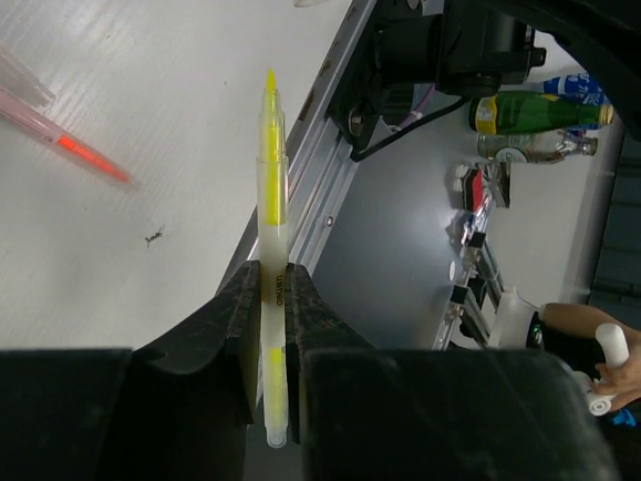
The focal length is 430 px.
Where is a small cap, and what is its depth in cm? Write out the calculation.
Location: (4, 68)
Edges: (5, 86), (24, 67)
Size in the image = √((24 - 5)² + (86 - 67)²) = 27 px
Real size ≈ 1.3 cm
Distance from the camera = focal length × real size / size in the image = 430 × 1.3 / 27 = 20.7 cm
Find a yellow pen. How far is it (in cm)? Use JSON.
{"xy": [272, 164], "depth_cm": 12.9}
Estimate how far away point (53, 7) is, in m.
0.205
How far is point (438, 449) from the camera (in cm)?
2.9
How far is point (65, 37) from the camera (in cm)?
21.2
